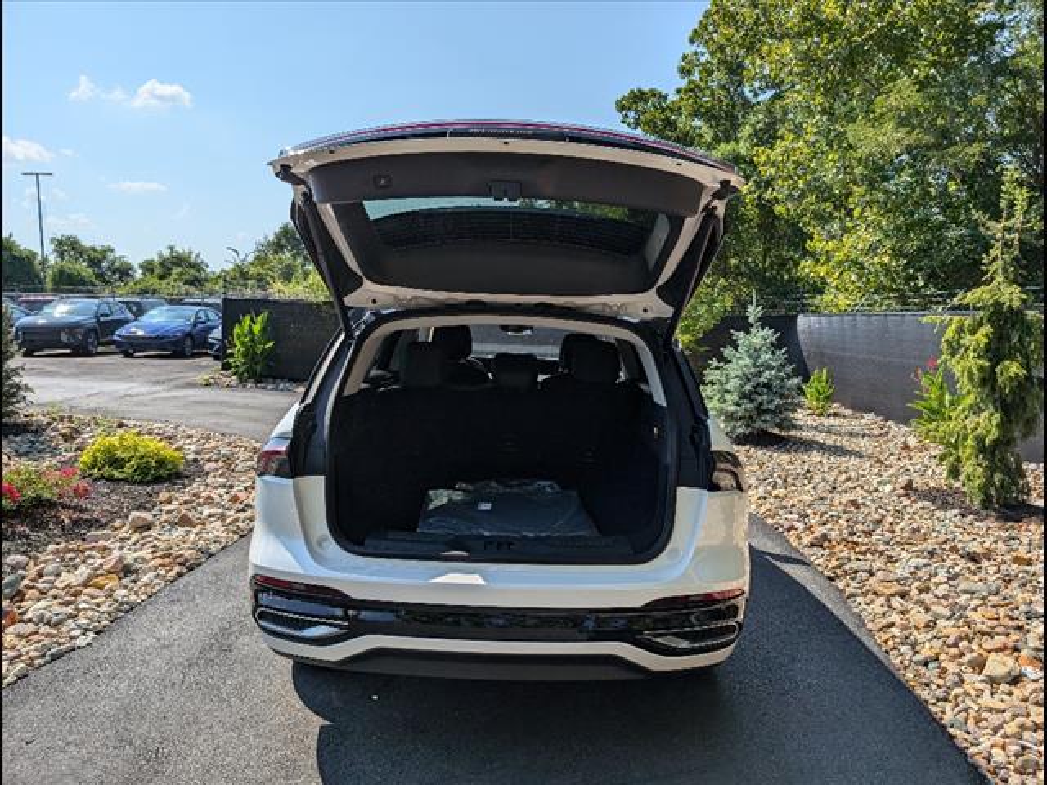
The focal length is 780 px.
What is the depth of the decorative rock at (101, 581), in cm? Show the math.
Edges: (88, 585), (118, 577)
Actual size ≈ 16.8 cm
Size in the image = sqrt((118 - 88)^2 + (585 - 577)^2) = 31 px
Depth = focal length * actual size / size in the image = 780 * 16.8 / 31 = 422.7 cm
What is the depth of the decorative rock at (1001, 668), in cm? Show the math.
Edges: (981, 671), (1020, 671)
Actual size ≈ 17.3 cm
Size in the image = 1020 - 981 = 39 px
Depth = focal length * actual size / size in the image = 780 * 17.3 / 39 = 346.0 cm
